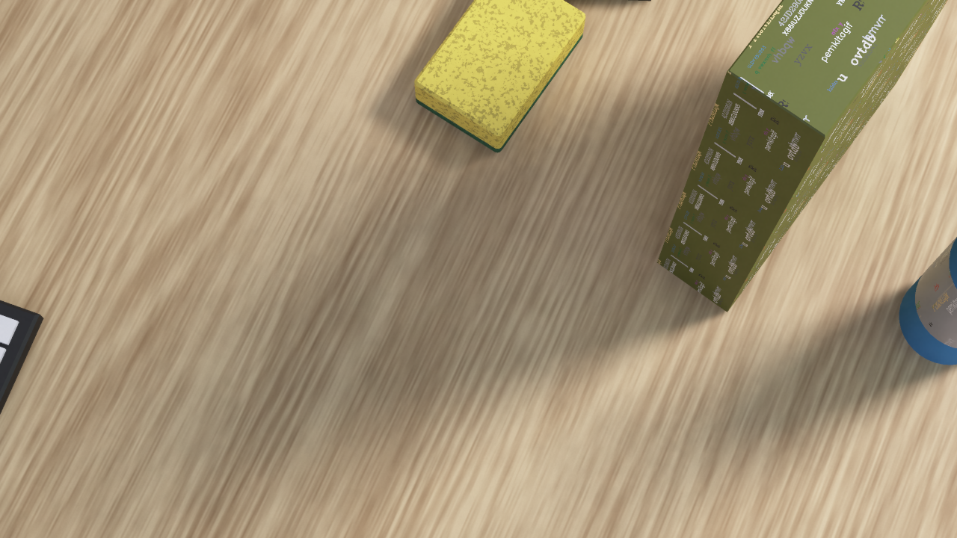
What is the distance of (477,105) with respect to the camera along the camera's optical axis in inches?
41.45

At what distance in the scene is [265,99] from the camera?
3.572 feet

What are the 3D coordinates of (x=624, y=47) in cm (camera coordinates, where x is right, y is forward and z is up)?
(9.8, 110.1, 14.9)

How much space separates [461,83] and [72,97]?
0.26 meters

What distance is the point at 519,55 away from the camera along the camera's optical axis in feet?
3.49

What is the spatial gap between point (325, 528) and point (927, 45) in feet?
1.68

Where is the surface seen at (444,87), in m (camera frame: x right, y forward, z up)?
(-0.022, 1.056, 0.118)

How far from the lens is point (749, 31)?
43.48 inches

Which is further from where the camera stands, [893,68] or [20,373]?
[20,373]

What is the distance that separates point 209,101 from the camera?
42.84 inches

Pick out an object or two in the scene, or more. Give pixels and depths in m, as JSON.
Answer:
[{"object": "box", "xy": [785, 131], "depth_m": 0.777}]

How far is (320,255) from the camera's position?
105.7 cm

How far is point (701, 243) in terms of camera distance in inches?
38.34

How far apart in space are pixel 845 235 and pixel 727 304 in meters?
0.10

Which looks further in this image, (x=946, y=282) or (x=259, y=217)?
(x=259, y=217)

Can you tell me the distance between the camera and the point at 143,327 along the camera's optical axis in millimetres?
1043

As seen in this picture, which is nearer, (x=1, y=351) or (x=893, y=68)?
(x=893, y=68)

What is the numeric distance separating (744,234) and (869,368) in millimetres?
175
